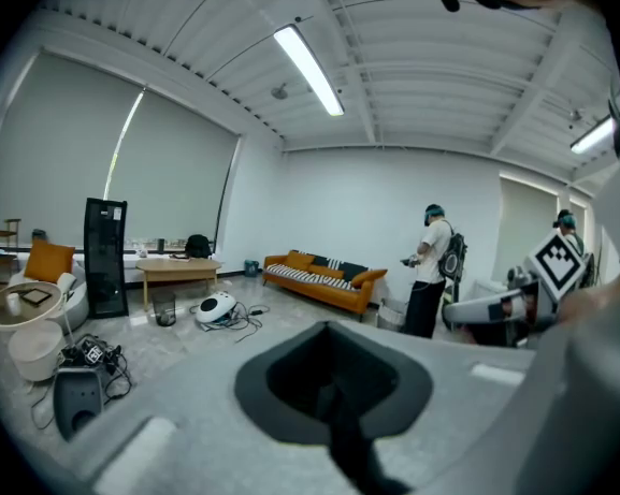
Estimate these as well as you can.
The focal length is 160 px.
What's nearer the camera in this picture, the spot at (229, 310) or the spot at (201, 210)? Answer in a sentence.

The spot at (229, 310) is closer to the camera.

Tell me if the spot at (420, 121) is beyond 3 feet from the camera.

yes

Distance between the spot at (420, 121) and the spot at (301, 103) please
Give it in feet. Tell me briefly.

Around 5.6 feet, point to point.

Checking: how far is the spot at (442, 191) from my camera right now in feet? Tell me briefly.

About 6.1 feet from the camera.

